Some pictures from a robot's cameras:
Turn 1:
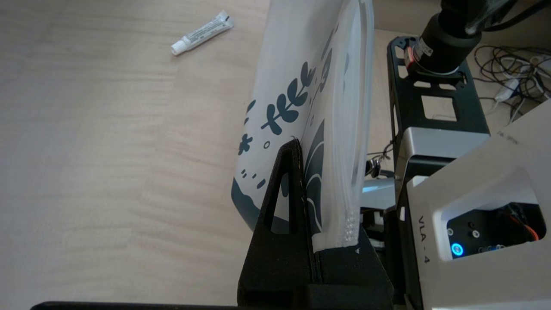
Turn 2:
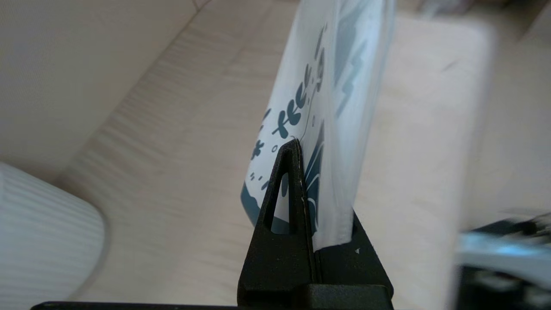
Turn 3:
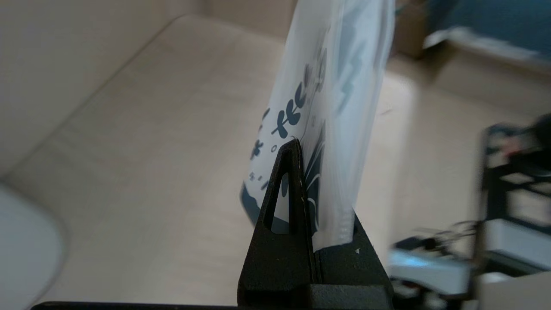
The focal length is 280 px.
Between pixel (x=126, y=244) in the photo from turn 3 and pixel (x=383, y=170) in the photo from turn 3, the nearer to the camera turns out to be pixel (x=126, y=244) in the photo from turn 3.
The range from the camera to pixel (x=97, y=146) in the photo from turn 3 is 29 cm.
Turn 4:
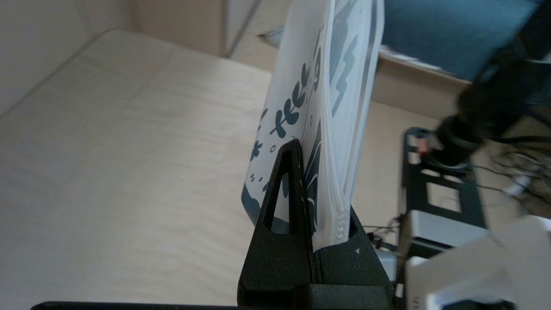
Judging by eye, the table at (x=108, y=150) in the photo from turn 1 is 22 cm from the camera.
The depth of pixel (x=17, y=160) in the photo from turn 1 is 21 cm.
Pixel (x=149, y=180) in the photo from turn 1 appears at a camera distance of 22 cm.
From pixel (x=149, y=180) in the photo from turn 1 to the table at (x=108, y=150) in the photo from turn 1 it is 4 cm.
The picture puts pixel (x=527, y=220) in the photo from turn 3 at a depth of 44 cm.
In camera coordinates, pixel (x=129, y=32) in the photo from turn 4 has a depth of 41 cm.
